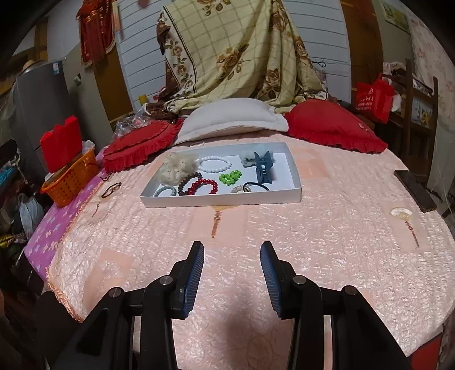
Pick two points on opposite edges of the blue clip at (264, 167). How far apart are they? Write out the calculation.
Physical size: about 5.5 cm
Endpoints: (263, 156), (266, 182)
Size in pixels = sqrt((266 - 263)^2 + (182 - 156)^2) = 26 px
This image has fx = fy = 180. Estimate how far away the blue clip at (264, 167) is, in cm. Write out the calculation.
Distance = focal length * physical size / size in pixels = 180 * 5.5 / 26 = 38.1 cm
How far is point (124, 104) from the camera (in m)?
1.141
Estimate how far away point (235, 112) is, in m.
0.538
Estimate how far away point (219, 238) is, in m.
0.279
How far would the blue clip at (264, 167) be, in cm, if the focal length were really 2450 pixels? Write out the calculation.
Distance = focal length * physical size / size in pixels = 2450 * 5.5 / 26 = 518.3 cm
